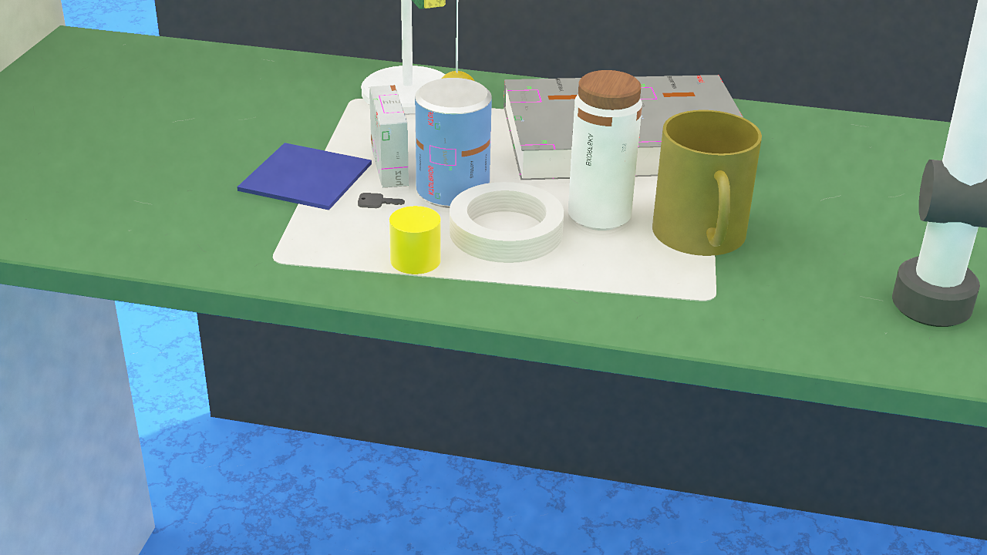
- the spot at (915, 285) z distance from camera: 1.1 m.
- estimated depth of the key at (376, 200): 1.2 m.
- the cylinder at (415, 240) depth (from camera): 1.1 m.
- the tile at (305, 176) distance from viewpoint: 1.3 m.
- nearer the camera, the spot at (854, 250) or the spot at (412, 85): The spot at (854, 250).
